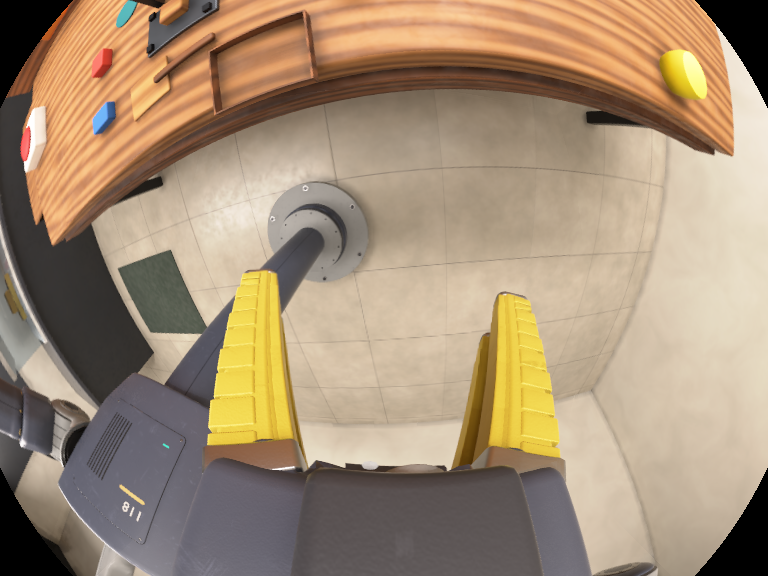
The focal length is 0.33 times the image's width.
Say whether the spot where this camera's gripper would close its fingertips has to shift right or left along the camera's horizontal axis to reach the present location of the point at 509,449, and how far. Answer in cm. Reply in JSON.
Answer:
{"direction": "right", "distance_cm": 3.1}

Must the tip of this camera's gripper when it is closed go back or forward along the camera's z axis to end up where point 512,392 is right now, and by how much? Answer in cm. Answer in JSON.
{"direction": "back", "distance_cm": 7.4}

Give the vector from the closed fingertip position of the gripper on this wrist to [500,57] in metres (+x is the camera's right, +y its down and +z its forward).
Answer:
(0.172, -0.358, 0.095)

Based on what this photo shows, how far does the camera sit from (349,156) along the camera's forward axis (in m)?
1.070

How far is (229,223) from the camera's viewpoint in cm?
125.3

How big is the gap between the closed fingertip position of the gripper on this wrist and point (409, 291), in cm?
128.9

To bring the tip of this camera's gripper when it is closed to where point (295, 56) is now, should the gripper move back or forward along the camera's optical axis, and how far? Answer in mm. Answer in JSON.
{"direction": "forward", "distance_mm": 101}

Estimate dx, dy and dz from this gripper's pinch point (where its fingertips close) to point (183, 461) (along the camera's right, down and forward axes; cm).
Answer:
(-28.8, 23.4, 7.7)

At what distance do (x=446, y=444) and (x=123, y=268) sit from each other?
3.314 meters

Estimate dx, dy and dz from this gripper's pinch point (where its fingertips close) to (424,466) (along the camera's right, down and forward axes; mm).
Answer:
(5, 12, -115)

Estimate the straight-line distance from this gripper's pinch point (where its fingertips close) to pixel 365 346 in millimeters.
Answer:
1565

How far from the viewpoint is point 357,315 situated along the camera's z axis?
1.531 metres

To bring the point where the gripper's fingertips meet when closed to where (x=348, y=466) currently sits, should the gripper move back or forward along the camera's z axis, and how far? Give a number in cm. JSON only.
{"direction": "back", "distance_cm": 9.7}

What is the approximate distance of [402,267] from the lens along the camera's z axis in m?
1.353

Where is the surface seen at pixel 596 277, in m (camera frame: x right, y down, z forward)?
(1.430, -0.071, 1.302)

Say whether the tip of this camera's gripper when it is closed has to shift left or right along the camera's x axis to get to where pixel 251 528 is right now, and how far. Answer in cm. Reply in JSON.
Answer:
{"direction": "left", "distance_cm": 2.6}

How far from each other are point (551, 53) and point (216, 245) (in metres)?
1.709

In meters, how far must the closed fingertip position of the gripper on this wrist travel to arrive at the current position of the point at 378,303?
1.335

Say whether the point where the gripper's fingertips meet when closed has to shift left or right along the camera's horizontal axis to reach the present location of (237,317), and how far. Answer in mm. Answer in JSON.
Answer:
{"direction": "left", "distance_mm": 60}

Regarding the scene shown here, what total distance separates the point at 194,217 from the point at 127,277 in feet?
4.065
